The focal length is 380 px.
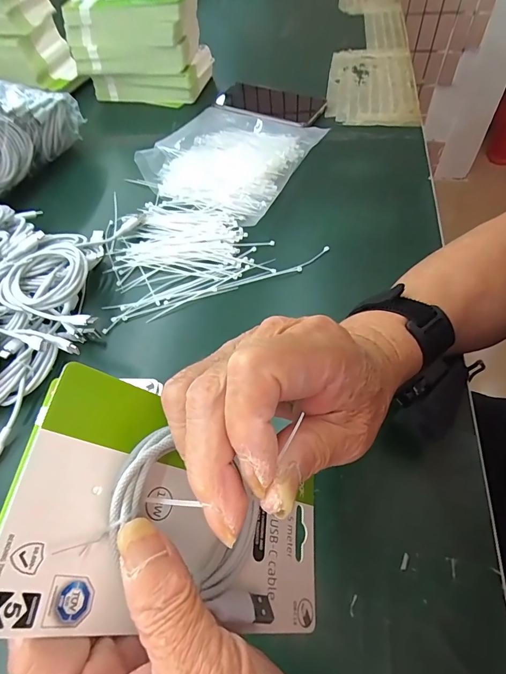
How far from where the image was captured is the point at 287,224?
426 millimetres

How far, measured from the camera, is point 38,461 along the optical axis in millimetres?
150

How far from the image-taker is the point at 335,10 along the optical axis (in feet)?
2.358

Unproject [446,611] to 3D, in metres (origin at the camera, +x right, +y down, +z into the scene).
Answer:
(0.120, 0.170, 0.235)

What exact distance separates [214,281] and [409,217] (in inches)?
8.64

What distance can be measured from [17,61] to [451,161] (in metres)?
1.444

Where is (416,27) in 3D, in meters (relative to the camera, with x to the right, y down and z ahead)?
(0.453, -0.857, 1.050)

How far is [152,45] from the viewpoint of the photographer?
1.705ft

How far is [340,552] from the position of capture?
252mm

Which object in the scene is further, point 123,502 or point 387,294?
point 387,294

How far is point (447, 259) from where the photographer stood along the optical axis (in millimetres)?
292

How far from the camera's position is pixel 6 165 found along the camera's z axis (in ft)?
1.467

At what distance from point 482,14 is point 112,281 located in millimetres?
1314

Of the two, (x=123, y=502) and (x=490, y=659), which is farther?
(x=490, y=659)

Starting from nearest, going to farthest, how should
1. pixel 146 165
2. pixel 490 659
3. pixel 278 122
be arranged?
pixel 490 659
pixel 146 165
pixel 278 122

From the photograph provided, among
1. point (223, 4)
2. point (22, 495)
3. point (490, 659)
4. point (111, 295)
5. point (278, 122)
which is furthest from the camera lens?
point (223, 4)

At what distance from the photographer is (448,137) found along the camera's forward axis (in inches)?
53.88

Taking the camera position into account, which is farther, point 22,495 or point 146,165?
point 146,165

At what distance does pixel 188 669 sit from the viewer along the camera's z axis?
0.123m

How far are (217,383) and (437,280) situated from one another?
0.685 ft

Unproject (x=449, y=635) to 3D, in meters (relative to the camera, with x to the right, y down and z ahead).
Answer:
(0.118, 0.179, 0.228)

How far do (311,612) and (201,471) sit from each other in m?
0.151

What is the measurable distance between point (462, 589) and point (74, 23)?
29.21 inches
